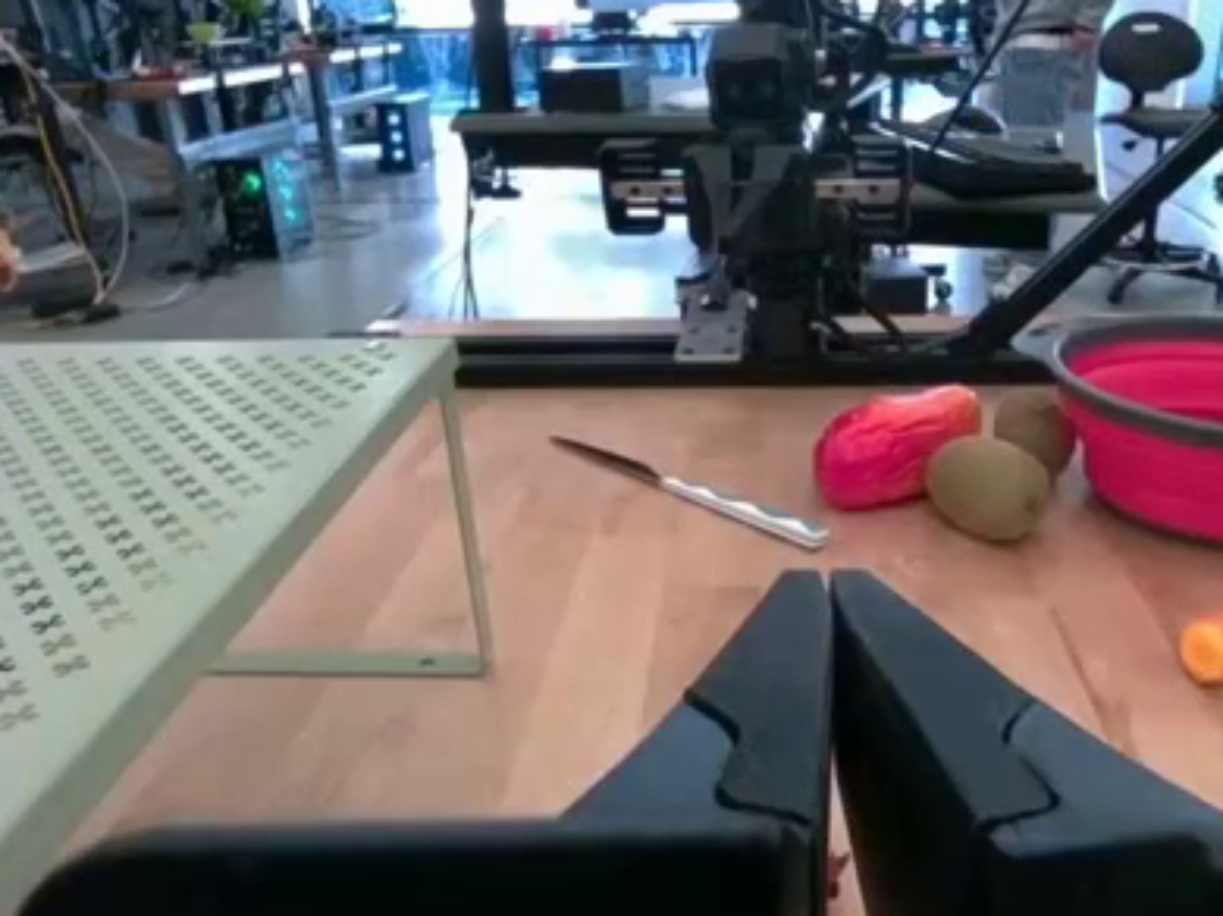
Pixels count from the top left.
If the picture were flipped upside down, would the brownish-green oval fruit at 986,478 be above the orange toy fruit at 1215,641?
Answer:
no
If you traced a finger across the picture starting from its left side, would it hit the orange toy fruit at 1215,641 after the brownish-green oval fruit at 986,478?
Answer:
yes
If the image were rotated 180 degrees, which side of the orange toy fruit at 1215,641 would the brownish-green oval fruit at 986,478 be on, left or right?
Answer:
right
